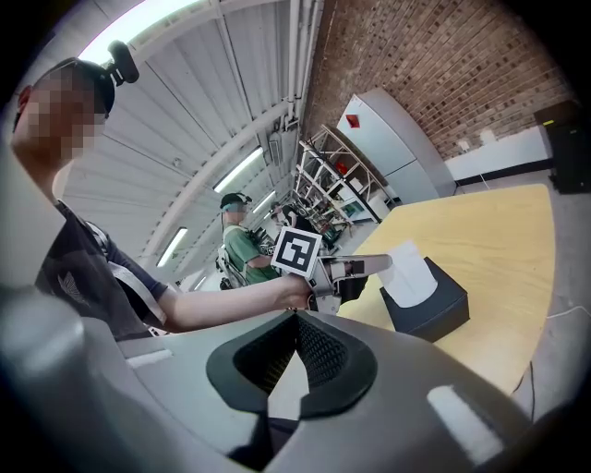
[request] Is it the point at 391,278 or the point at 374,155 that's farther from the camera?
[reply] the point at 374,155
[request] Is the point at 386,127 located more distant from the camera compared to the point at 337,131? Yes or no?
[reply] no
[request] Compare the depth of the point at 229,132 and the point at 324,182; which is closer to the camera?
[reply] the point at 229,132
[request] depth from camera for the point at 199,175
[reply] around 2.03 m
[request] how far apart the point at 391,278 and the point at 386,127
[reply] around 1.49 m
